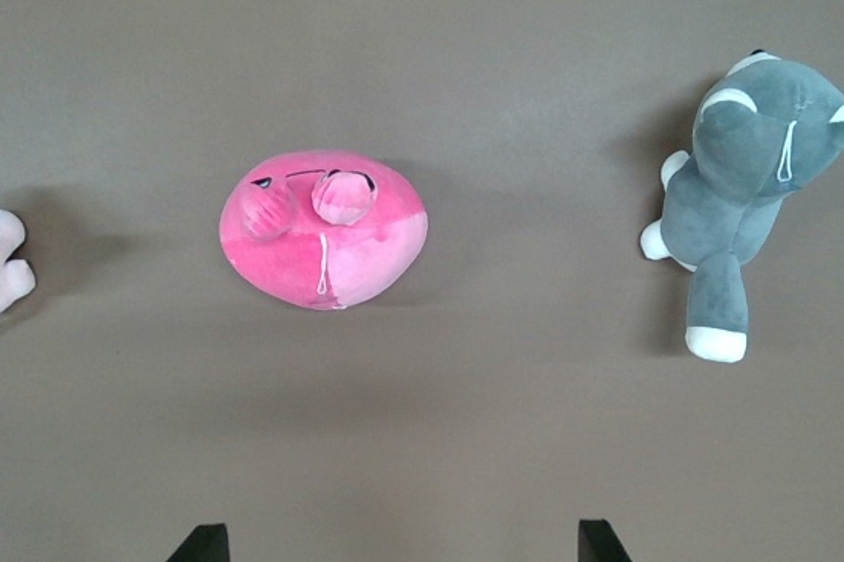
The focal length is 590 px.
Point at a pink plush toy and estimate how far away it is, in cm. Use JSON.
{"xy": [323, 231], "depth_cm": 48.5}
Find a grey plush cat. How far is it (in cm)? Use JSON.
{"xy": [746, 177], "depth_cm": 48.7}
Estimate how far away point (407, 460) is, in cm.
68.4
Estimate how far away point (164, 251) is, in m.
0.65
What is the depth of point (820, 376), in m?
0.65
